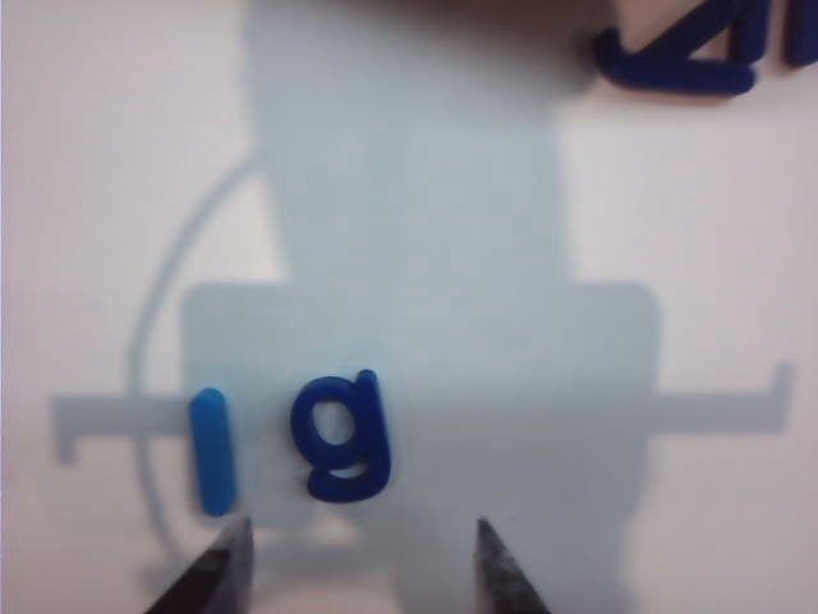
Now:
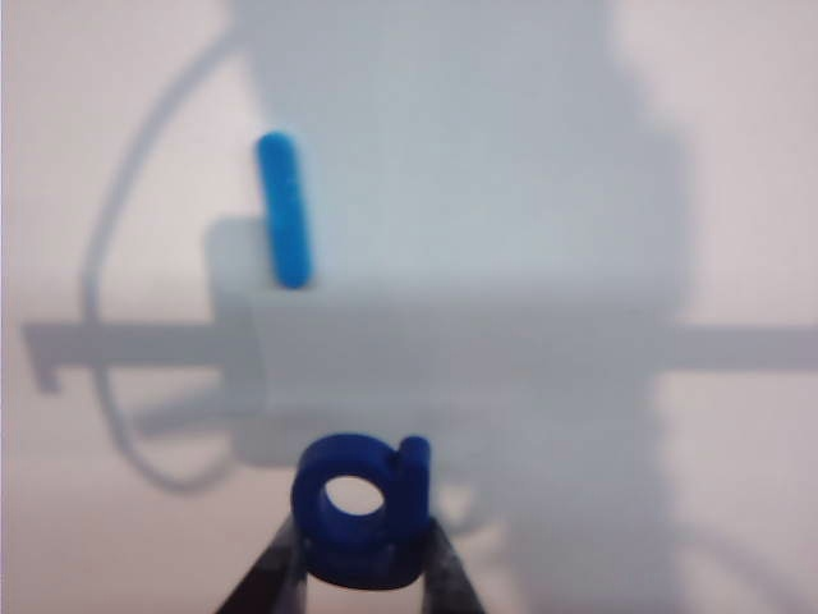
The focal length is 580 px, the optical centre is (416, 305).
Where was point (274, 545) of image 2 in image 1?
on the gripper
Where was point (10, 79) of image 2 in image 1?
[8, 348]
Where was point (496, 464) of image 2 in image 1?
out of view
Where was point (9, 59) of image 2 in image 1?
[8, 334]
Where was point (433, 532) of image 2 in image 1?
on the gripper
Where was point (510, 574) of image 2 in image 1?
out of view
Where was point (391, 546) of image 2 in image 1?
moved
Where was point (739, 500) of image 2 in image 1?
out of view
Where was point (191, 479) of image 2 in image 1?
out of view
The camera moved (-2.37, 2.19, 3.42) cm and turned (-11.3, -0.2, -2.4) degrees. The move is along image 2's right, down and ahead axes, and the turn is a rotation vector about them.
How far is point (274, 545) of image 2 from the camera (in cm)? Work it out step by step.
Match in image 1: it moves with the camera, so can't triangulate
Depth by eye ≈ 8.7 cm
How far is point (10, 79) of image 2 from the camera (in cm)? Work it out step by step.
Match in image 1: (8, 348)
Lens distortion: small
Corrected for the turn = (8, 348) rotated by (11.3, 0.2, 2.4) degrees = (9, 216)
Disparity in y = 216 - 79 = 137 px
Pixels from centre = 216 - 305 = -89 px
Depth = (focal length · move down - pixels from centre · move ahead) / disparity = (580 · 2.19 - (-89) · 3.42) / 137 = (1270.2 - (-304.38)) / 137 = 1574.58 / 137 = 11.5 cm
